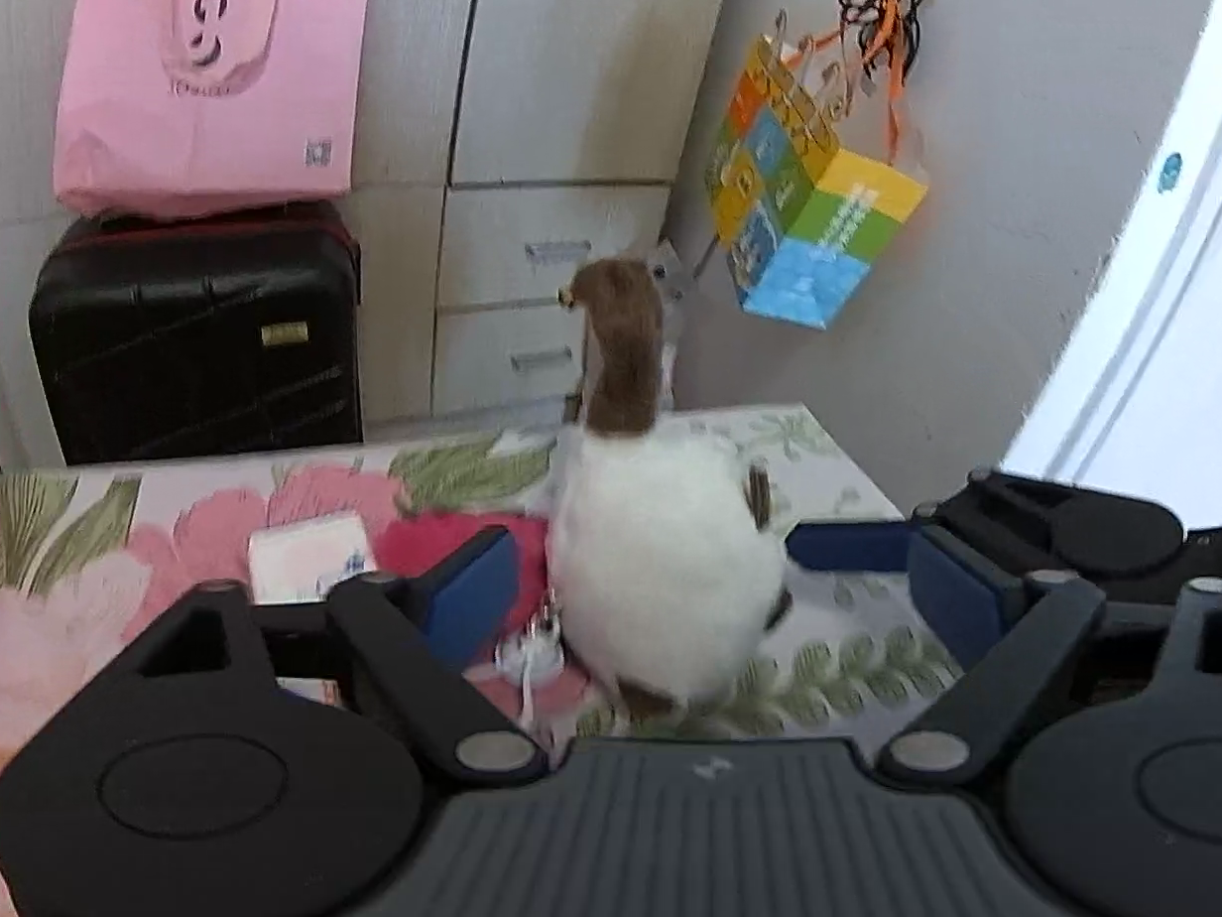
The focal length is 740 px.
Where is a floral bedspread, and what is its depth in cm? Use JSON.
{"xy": [105, 537], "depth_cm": 19.3}
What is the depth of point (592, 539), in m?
0.194
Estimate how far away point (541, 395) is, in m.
1.186
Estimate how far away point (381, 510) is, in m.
0.254
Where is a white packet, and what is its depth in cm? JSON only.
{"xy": [308, 562], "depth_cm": 20.2}
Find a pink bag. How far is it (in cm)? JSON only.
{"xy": [214, 70], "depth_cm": 54.0}
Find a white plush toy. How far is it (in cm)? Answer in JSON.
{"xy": [666, 567], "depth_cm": 19.2}
